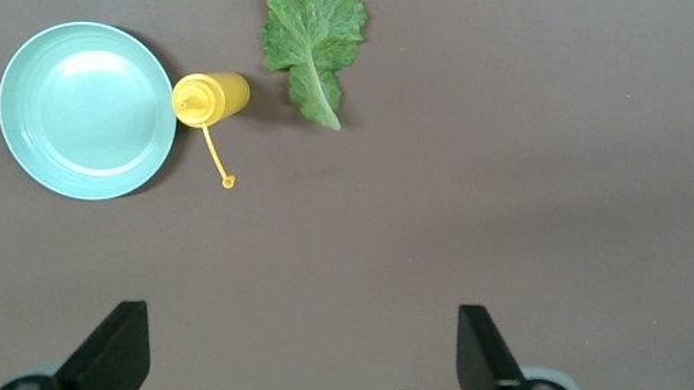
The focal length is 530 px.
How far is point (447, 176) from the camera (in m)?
0.615
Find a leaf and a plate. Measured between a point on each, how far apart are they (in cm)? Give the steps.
Leaf: pixel (310, 33), depth ≈ 57.5 cm
Plate: pixel (83, 101), depth ≈ 59.7 cm
Gap in the image plane ≈ 26.9 cm
Depth gap = 59.7 − 57.5 = 2.2 cm
Distance = √(gap in the image plane² + depth gap²) = √(26.9² + 2.2²) = 27.0 cm
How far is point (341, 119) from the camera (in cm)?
60.7
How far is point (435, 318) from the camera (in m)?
0.637
